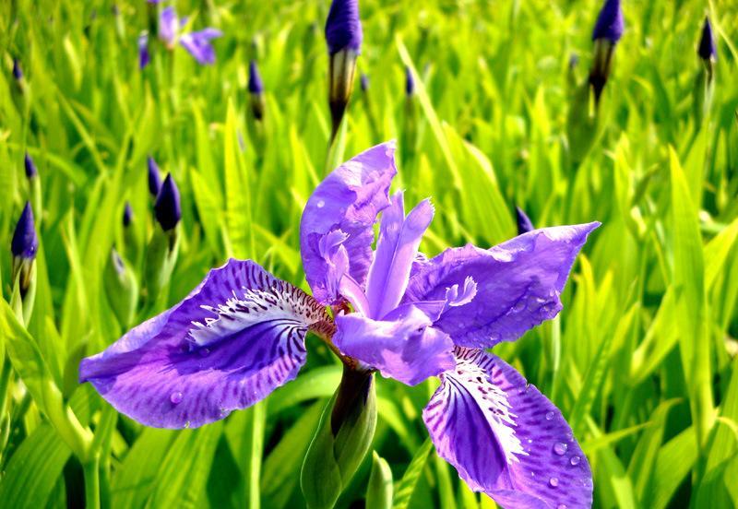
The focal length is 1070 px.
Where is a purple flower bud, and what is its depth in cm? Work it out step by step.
Position in the image: (25, 236)
Edge pixels: (23, 258), (27, 202)
Apparent span = √((27 - 23)² + (258 - 202)²) = 56 px
True span ≈ 2.6 cm
Distance from the camera = focal length · true span / apparent span = 1070 · 2.6 / 56 = 49.7 cm
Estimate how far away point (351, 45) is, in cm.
53.6
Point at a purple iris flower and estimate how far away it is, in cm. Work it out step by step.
Position in the image: (187, 39)
Edge pixels: (159, 18), (214, 53)
Apparent span = √((214 - 159)² + (53 - 18)²) = 65 px
True span ≈ 7.0 cm
Distance from the camera = focal length · true span / apparent span = 1070 · 7.0 / 65 = 115.2 cm
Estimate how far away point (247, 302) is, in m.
0.413
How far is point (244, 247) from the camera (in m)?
0.563
